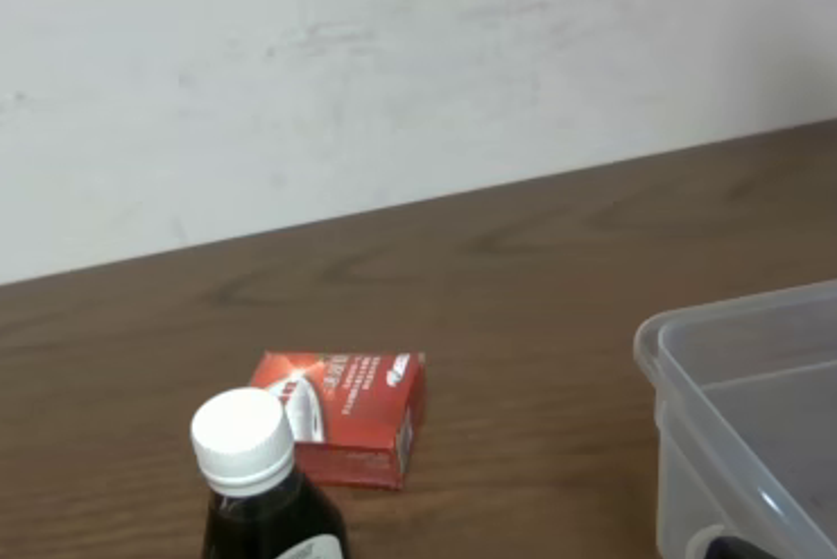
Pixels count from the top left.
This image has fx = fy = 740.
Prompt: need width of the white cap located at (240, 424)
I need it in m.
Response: 0.03 metres or so.

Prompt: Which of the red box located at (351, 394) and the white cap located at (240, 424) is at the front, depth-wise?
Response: The white cap is nearer the lens.

